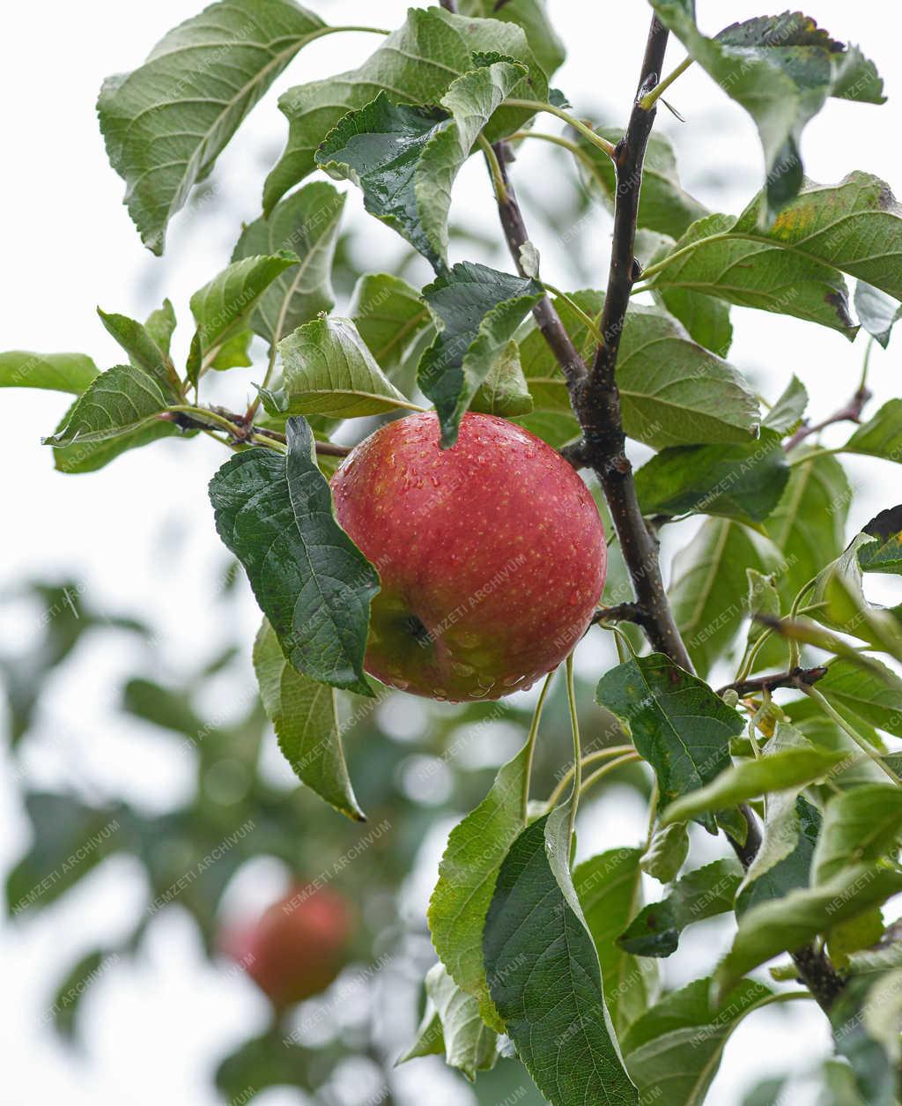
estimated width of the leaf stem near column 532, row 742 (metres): 0.002
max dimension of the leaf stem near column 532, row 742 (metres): 0.043
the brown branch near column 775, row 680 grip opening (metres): 0.004
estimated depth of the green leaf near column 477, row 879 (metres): 0.473
